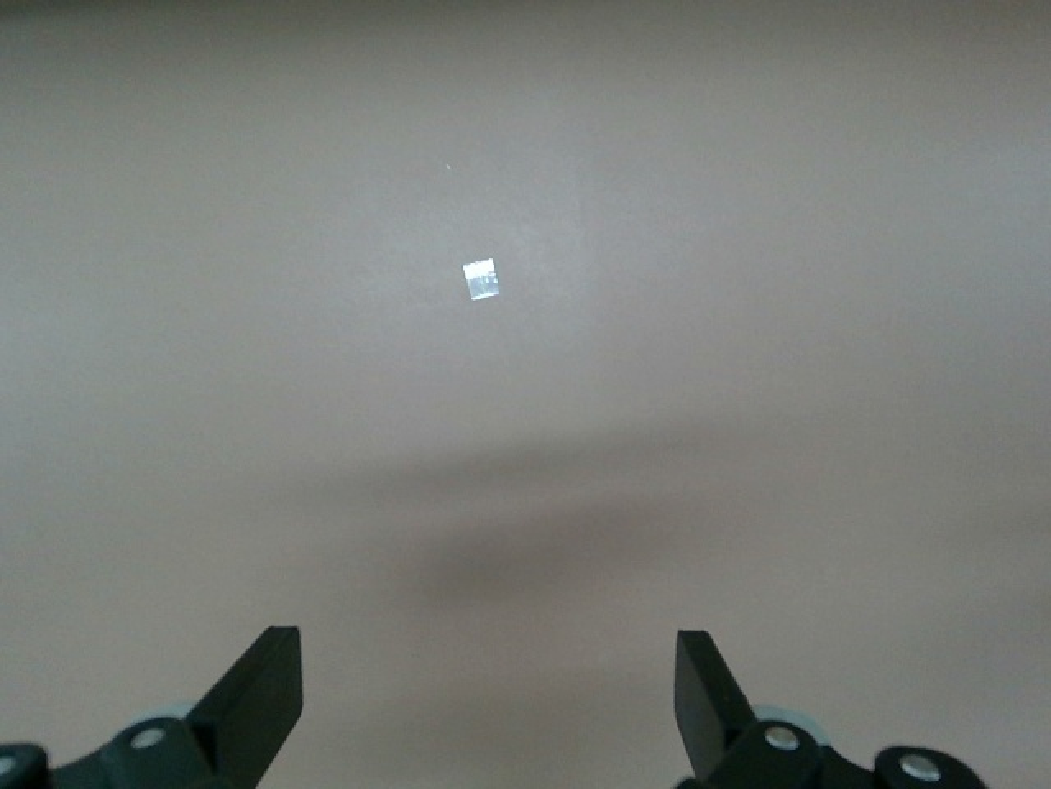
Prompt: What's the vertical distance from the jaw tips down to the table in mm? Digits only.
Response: 387

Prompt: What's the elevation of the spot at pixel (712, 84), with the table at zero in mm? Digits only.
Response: 0

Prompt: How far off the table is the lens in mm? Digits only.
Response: 542

